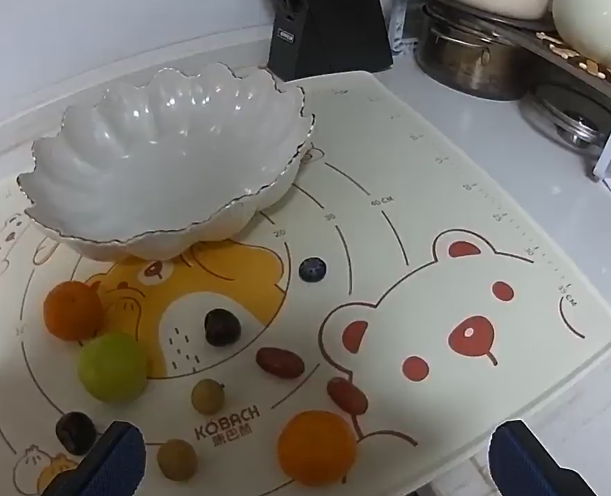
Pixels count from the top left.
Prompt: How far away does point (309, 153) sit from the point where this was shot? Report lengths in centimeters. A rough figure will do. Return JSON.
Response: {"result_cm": 45}

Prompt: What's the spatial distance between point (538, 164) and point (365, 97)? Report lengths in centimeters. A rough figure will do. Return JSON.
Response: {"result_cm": 24}

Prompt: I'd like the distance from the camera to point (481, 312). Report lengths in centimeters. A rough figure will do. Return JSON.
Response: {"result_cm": 32}

